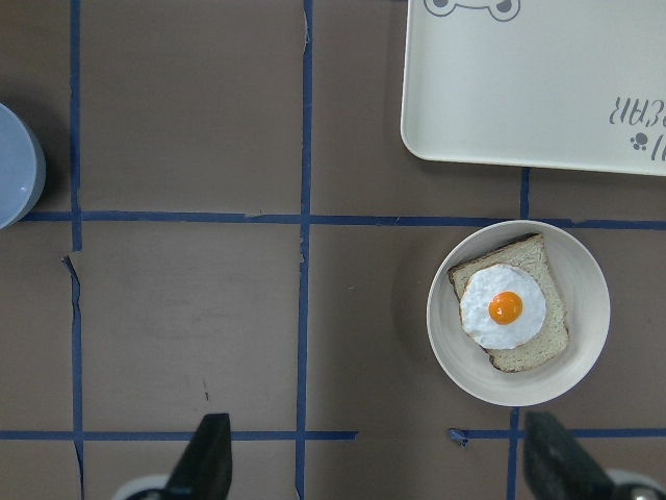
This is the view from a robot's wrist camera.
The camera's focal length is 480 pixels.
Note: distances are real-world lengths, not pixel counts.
### Please give distance of point (180, 416) from point (538, 401).
Approximately 38.7 cm.

### What depth would a depth sensor at the camera report for point (420, 343)?
About 53.5 cm.

### distance camera point (106, 299)
Estimated at 51.4 cm.

